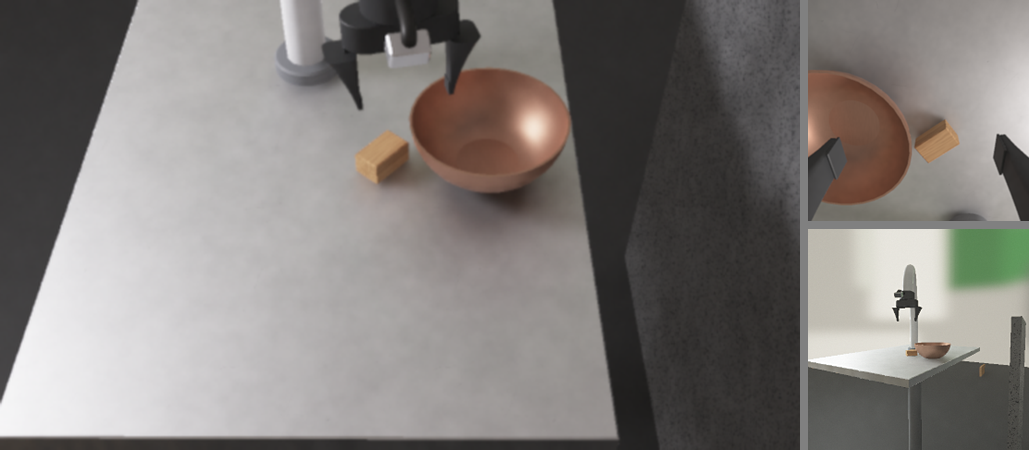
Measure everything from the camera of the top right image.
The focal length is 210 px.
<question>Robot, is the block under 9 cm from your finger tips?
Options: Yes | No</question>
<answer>No</answer>
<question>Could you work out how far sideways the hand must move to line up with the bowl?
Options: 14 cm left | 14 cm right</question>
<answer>14 cm left</answer>
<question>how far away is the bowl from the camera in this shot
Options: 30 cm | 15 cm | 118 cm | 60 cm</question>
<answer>30 cm</answer>
